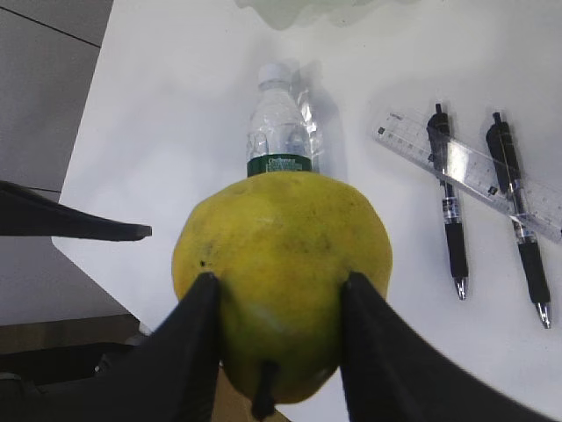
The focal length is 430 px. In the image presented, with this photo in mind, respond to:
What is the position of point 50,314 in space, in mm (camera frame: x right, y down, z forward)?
(-675, 349, 1263)

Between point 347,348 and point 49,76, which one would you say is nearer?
point 347,348

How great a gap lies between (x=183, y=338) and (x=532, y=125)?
0.988 ft

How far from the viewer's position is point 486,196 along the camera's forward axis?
0.308 metres

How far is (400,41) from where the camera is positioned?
0.374m

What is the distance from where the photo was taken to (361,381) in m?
0.096

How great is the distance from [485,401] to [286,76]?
393 millimetres

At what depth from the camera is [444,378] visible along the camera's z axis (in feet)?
0.230

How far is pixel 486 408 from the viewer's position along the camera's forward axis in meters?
0.061

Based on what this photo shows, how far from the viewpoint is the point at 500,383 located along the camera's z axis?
293 mm

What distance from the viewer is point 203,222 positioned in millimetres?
138

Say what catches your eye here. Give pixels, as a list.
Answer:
- pale green glass plate (306, 10)

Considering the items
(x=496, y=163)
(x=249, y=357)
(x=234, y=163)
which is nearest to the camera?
(x=249, y=357)

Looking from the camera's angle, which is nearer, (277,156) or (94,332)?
(277,156)

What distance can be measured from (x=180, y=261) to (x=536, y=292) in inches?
9.65

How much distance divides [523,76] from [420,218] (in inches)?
4.94

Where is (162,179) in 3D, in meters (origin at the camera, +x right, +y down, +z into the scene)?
(-0.161, -0.019, 0.576)

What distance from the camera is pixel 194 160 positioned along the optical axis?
1.760 ft
